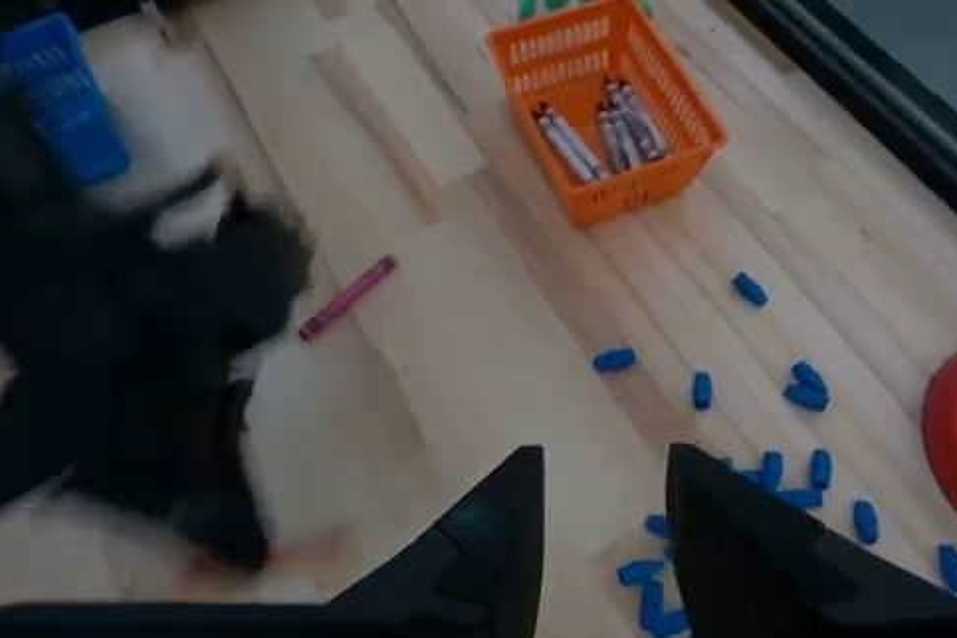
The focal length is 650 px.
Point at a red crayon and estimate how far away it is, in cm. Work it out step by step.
Location: (385, 266)
Endpoints: (301, 337), (393, 258)
Size in pixels = sqrt((393 - 301)^2 + (337 - 258)^2) = 121 px
Actual size: about 7.8 cm
Depth = focal length * actual size / size in pixels = 650 * 7.8 / 121 = 41.9 cm
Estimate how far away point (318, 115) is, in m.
0.489
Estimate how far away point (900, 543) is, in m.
0.351
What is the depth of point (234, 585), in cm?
35.1
